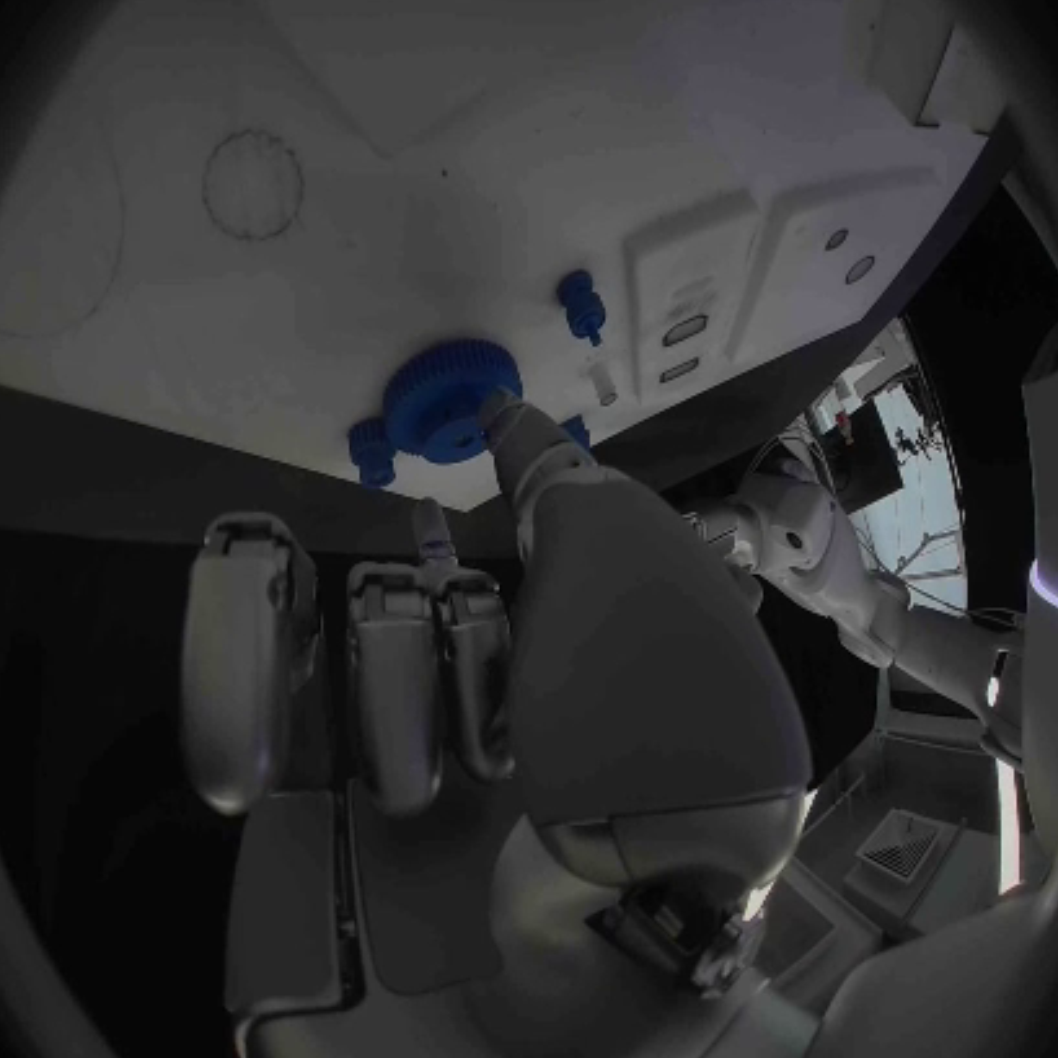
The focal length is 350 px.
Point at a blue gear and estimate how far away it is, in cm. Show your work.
Pixel: (430, 402)
Edge pixels: (452, 342), (452, 461)
Size in pixels = 461 − 342 = 119 px
True size ≈ 4.6 cm
Distance from the camera = focal length × true size / size in pixels = 350 × 4.6 / 119 = 13.5 cm
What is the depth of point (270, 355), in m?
0.09
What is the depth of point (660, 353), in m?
0.16
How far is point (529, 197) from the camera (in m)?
0.08
